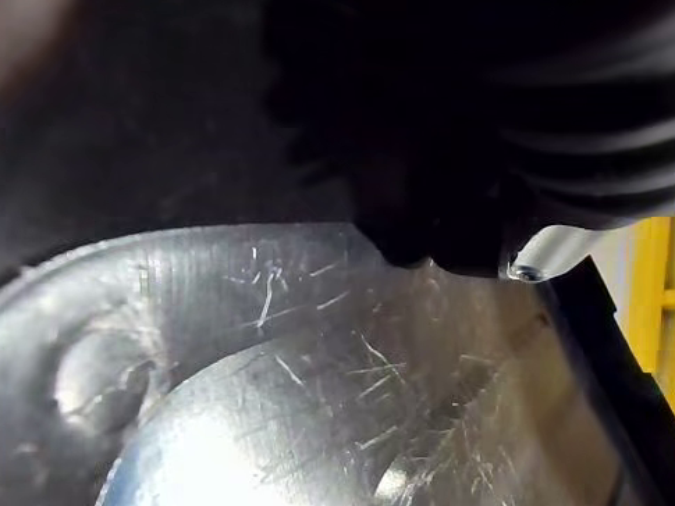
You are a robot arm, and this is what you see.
1. The surface at (309, 451) and the surface at (56, 491): which is further from the camera?
[A] the surface at (56, 491)
[B] the surface at (309, 451)
B
2. camera to the surface at (203, 214) distance pls
[A] 13.6 centimetres
[B] 8.8 centimetres
B
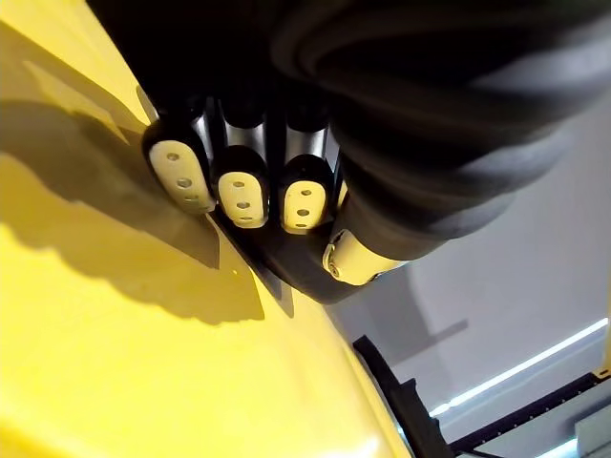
3. The surface at (138, 98) and the surface at (269, 426): which is further from the camera?
[A] the surface at (138, 98)
[B] the surface at (269, 426)
A
4. camera to the surface at (446, 26) distance pls
[A] 2.8 centimetres
[B] 4.4 centimetres
B
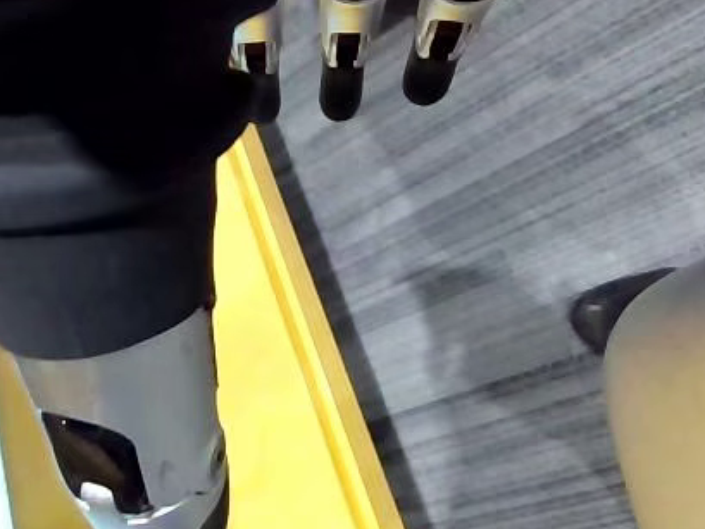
5. The surface at (693, 66) and the surface at (383, 528): which is further from the camera?
[A] the surface at (693, 66)
[B] the surface at (383, 528)
A
6. camera to the surface at (388, 202) distance pls
[A] 32.1 centimetres
[B] 147.5 centimetres
[C] 316.3 centimetres
[D] 68.8 centimetres
D
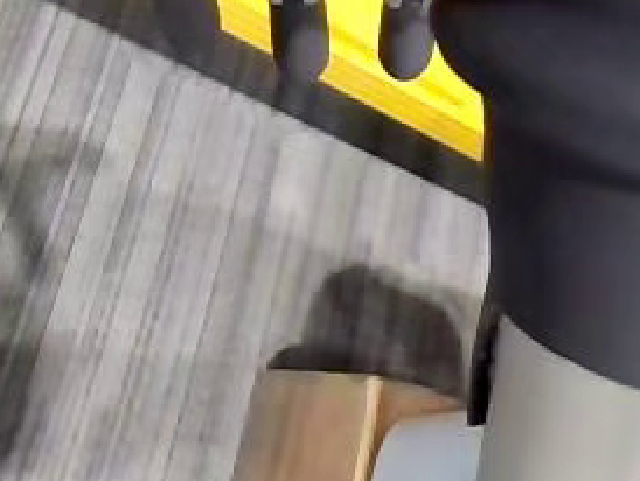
7. The surface at (393, 52) and the surface at (220, 433): which is further from the camera?
[A] the surface at (220, 433)
[B] the surface at (393, 52)
A
8. camera to the surface at (12, 381) distance pls
[A] 599.2 centimetres
[B] 277.2 centimetres
[C] 128.2 centimetres
[D] 59.3 centimetres
D
